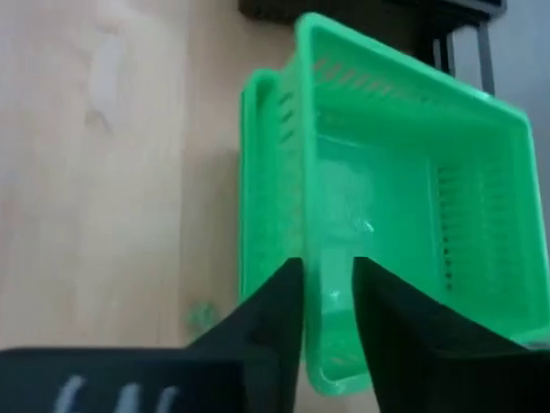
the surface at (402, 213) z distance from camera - 21 cm
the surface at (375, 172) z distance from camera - 20 cm
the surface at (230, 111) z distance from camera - 21 cm
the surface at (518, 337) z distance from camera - 16 cm
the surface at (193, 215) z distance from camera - 20 cm
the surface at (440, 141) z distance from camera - 21 cm
